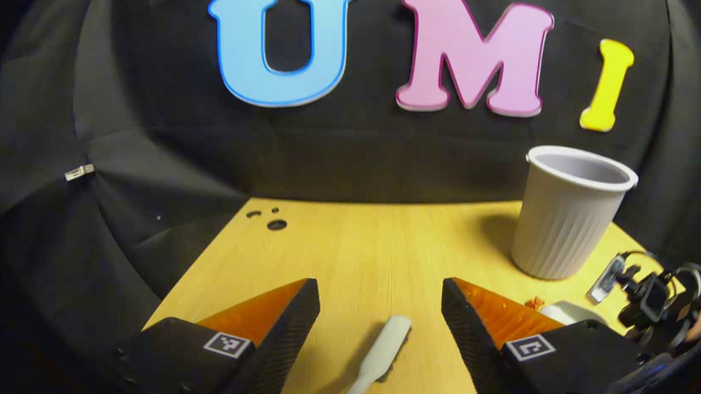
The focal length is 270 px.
I need to know: is point [400, 90] nearer the camera than point [345, 199] is?
Answer:
yes
Who is nearer to the camera, point [336, 216] or point [466, 79]?
Answer:
point [466, 79]
How distant is point [466, 79] from point [336, 216]?
Answer:
approximately 47 cm
How far back from the lens is point [175, 175]?
Answer:
approximately 64 cm
Work out how far point [345, 199] is from point [175, 175].
Answer:
approximately 49 cm
Please tell me the depth of point [558, 43] as seen from the camera.
Answer:
approximately 37 cm
How much distance separates the camera from point [305, 160]?
Answer:
approximately 62 cm
